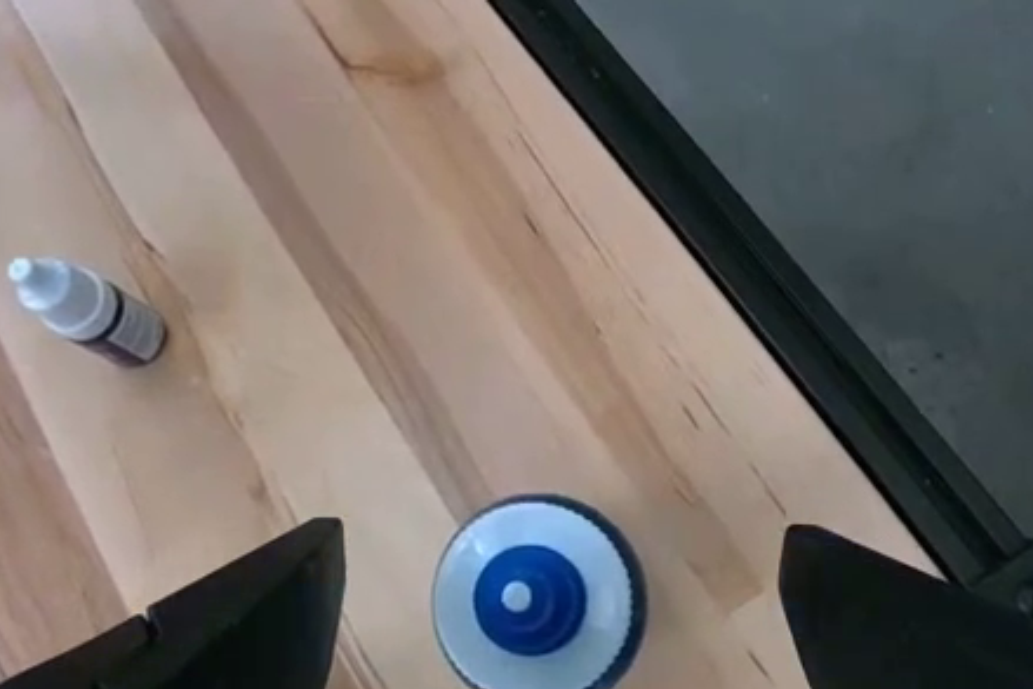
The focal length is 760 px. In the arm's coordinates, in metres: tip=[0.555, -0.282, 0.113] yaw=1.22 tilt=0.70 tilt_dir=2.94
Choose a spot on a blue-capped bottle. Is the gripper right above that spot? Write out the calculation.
Blue-capped bottle: pixel (537, 600)
Spot straight below the gripper: (580, 562)
Error right in the picture ≈ -0.005 m
Error up in the picture ≈ -0.006 m
Picture right, in the arm's axes = (cos(yaw), sin(yaw)) = (cos(1.22), sin(1.22)) = (0.344, 0.939)
Picture up, in the arm's axes = (-sin(yaw), cos(yaw)) = (-0.939, 0.344)
Move = error right * picture right + error up * picture up = -0.005 * (0.344, 0.939) + (-0.006) * (-0.939, 0.344) = (0.004, -0.007) m
Target = tip + move = (0.555, -0.282) + (0.004, -0.007) = (0.559, -0.289) m
Distance to move = sqrt(0.004^2 + (-0.007)^2) = 0.008 m
Lined up (within 0.02 m)? 0.008 < 0.02, so yes
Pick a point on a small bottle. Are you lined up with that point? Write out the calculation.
Small bottle: pixel (88, 311)
Spot straight below the gripper: (580, 562)
Error right in the picture ≈ -0.125 m
Error up in the picture ≈ 0.075 m
Picture right, in the arm's axes = (cos(yaw), sin(yaw)) = (cos(1.22), sin(1.22)) = (0.344, 0.939)
Picture up, in the arm's axes = (-sin(yaw), cos(yaw)) = (-0.939, 0.344)
Move = error right * picture right + error up * picture up = -0.125 * (0.344, 0.939) + 0.075 * (-0.939, 0.344) = (-0.113, -0.092) m
Target = tip + move = (0.555, -0.282) + (-0.113, -0.092) = (0.442, -0.374) m
Distance to move = sqrt((-0.113)^2 + (-0.092)^2) = 0.146 m
Lined up (within 0.02 m)? 0.146 >= 0.02, so no
